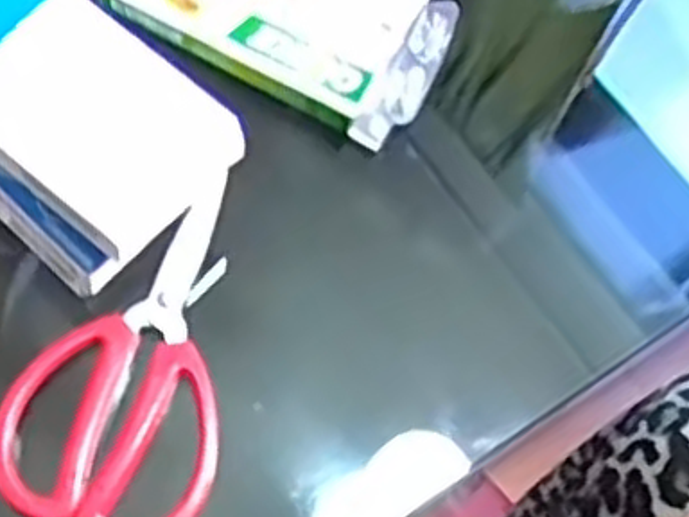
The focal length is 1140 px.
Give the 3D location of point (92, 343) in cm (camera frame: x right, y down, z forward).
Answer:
(-10.1, 3.4, 44.9)

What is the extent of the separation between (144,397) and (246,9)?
17.8 centimetres

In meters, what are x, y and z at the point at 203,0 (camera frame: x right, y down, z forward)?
(-0.062, -0.114, 0.505)

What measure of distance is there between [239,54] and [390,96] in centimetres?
6.7

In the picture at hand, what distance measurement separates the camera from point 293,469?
9.116ft

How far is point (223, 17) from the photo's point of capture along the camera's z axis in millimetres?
501

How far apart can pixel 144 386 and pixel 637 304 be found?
7.699 ft

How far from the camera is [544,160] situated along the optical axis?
256.4cm

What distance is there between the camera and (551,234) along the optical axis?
2720mm

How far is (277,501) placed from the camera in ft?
9.031

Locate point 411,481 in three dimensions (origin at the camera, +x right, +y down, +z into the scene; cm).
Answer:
(11.7, 40.8, 213.8)

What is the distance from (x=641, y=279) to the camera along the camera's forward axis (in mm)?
2679

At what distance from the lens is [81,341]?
0.449 metres

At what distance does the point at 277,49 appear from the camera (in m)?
0.498

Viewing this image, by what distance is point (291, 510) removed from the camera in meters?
2.744

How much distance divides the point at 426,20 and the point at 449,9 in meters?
0.010
